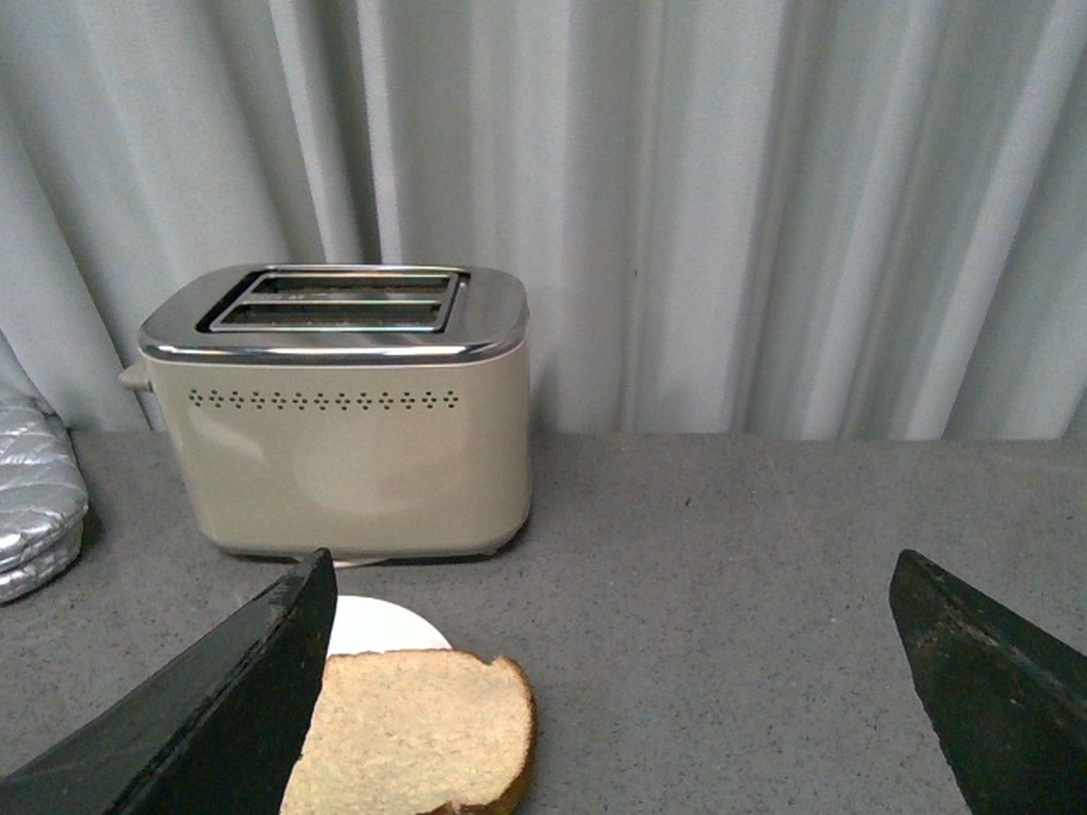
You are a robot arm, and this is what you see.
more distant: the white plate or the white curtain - The white curtain.
